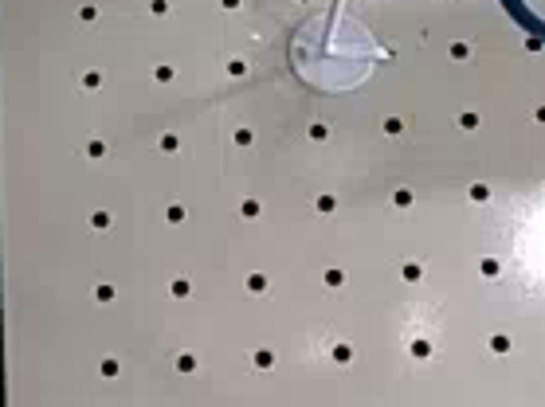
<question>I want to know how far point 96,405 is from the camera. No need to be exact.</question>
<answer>31 centimetres</answer>
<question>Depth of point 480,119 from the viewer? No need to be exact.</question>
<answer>36 centimetres</answer>
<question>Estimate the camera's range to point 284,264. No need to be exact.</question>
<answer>33 centimetres</answer>
